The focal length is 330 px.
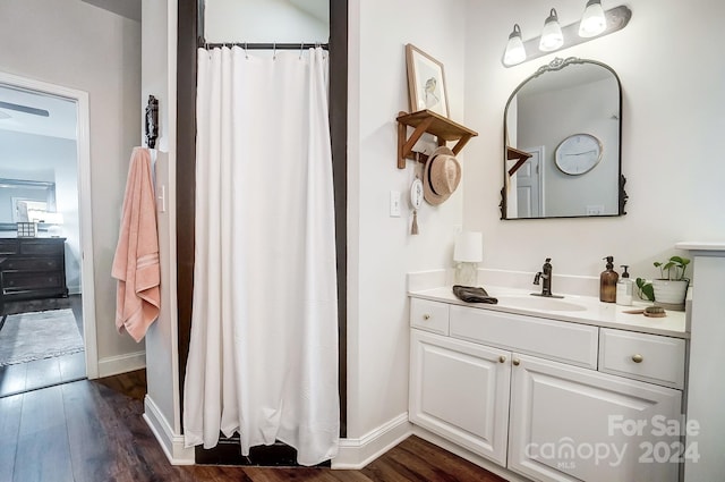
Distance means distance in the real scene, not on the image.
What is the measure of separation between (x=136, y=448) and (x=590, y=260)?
2.61 metres

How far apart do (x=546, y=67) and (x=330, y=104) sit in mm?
1284

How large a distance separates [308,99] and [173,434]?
1.78 metres

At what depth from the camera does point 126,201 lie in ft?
5.73

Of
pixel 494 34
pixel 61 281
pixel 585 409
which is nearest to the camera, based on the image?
pixel 585 409

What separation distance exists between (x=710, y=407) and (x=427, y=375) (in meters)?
1.07

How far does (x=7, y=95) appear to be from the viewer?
3.45 metres

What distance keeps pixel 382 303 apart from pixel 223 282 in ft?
2.56

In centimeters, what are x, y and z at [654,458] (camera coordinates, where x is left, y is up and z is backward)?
(-103, -77, -115)

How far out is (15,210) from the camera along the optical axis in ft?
18.6

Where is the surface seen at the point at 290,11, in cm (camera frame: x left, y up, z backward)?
(41, 131, -187)

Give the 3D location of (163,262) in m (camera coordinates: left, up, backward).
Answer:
(1.03, -0.11, -1.69)

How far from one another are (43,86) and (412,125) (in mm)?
2681

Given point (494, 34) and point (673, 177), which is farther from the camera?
point (494, 34)

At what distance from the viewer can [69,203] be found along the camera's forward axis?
19.2ft

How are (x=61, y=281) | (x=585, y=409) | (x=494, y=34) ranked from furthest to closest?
(x=61, y=281) > (x=494, y=34) > (x=585, y=409)

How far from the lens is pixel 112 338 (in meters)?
2.68

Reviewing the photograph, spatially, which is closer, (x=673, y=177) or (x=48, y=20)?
(x=673, y=177)

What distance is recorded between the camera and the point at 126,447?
5.65ft

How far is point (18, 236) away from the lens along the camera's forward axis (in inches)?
220

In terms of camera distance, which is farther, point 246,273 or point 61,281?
point 61,281

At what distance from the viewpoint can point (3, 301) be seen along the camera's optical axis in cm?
462

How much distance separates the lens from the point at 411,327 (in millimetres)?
1837
